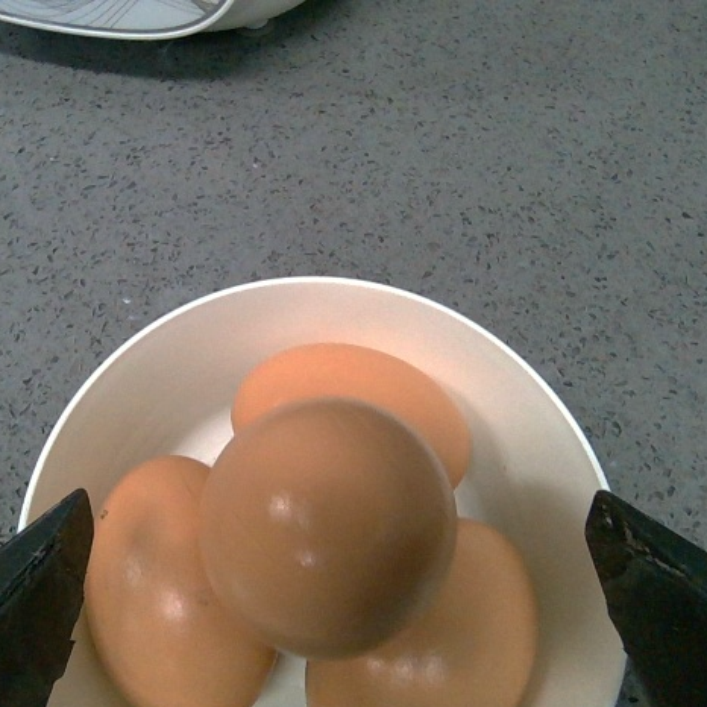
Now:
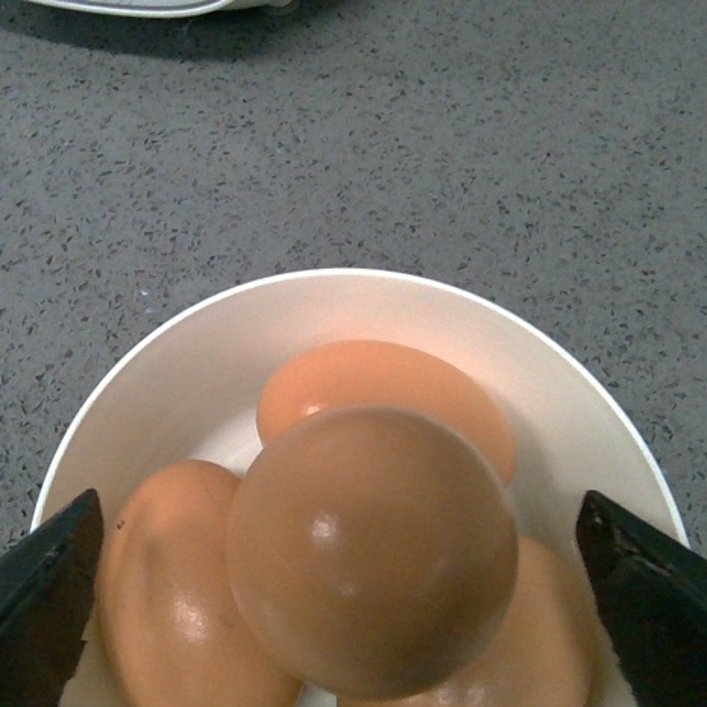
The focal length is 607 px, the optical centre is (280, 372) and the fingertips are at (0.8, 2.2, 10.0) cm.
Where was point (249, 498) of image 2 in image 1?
[218, 484]
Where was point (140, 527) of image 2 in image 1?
[122, 516]
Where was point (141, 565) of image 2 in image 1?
[123, 551]
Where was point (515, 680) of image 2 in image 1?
[467, 649]
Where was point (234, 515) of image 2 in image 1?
[205, 500]
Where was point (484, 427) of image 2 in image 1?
[440, 420]
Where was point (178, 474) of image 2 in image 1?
[158, 468]
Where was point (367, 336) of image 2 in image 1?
[335, 339]
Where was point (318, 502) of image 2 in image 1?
[280, 483]
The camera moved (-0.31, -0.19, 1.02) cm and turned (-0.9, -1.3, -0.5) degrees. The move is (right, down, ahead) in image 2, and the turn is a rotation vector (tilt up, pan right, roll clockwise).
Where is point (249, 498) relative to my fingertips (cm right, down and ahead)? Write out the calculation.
Same point in image 1: (218, 484)
Lens distortion: small
Without the rotation = (218, 484) rotated by (0.9, 1.3, 0.5) degrees = (231, 473)
Parallax in y = 473 − 498 = -25 px
Pixels from centre = 473 − 372 = 101 px
Depth = (focal length × move down − pixels from centre × move ahead) / parallax = (607 × (-0.19) − 101 × 1.02) / (-25) = (-115.33 − 103.02) / (-25) = -218.35 / (-25) = 8.7 cm
Right of the camera = (x − centre x) × depth / focal length = (249 − 280) × 8.7 / 607 = -0.4 cm
Down from the camera = (y − centre y) × depth / focal length = (498 − 372) × 8.7 / 607 = 1.8 cm
From the fingertips = (right, down, depth) − fingertips = (-0.4, 1.8, 8.7) − (0.8, 2.2, 10.0) = (-1.2, -0.4, -1.3) cm
Would closing now pinch that exact spot? maybe
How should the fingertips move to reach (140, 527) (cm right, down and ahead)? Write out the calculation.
Same point in image 1: (122, 516)
Lens distortion: small
Without the rotation = (122, 516) rotated by (0.9, 1.3, 0.5) degrees = (136, 504)
Parallax in y = 504 − 527 = -23 px
Pixels from centre = 504 − 372 = 132 px
Depth = (focal length × move down − pixels from centre × move ahead) / parallax = (607 × (-0.19) − 132 × 1.02) / (-23) = (-115.33 − 134.64) / (-23) = -249.97 / (-23) = 10.9 cm
Right of the camera = (x − centre x) × depth / focal length = (140 − 280) × 10.9 / 607 = -2.5 cm
Down from the camera = (y − centre y) × depth / focal length = (527 − 372) × 10.9 / 607 = 2.8 cm
From the fingertips = (right, down, depth) − fingertips = (-2.5, 2.8, 10.9) − (0.8, 2.2, 10.0) = (-3.3, 0.6, 0.9) cm
Would closing now pinch that exact spot? maybe
